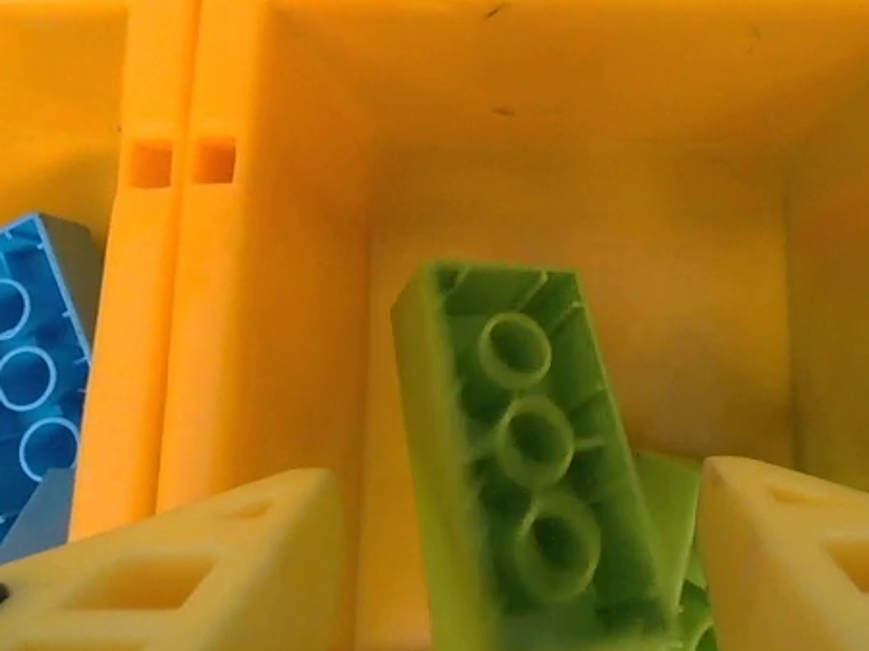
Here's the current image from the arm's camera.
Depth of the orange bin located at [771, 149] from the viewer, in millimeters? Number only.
169

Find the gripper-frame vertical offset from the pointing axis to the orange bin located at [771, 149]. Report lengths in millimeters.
up by 13

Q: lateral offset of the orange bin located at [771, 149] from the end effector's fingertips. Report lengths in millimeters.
right by 58

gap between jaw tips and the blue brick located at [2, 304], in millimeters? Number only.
130

